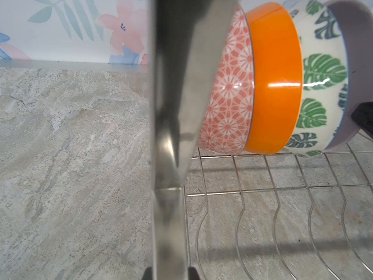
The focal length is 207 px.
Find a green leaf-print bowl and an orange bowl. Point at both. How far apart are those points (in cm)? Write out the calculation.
Green leaf-print bowl: at (322, 72), depth ≈ 13.3 cm
Orange bowl: at (276, 79), depth ≈ 13.5 cm
Offset across the image ≈ 2.9 cm
Depth offset = 13.5 - 13.3 = 0.2 cm
Total distance = sqrt(offset across the image^2 + depth offset^2) = sqrt(2.9^2 + 0.2^2) = 2.9 cm
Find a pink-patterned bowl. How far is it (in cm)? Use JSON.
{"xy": [228, 98], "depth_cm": 13.9}
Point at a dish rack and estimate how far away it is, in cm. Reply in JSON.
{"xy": [238, 190], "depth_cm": 24.7}
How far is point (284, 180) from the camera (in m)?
0.260
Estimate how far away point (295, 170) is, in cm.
26.9
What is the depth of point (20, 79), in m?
0.304
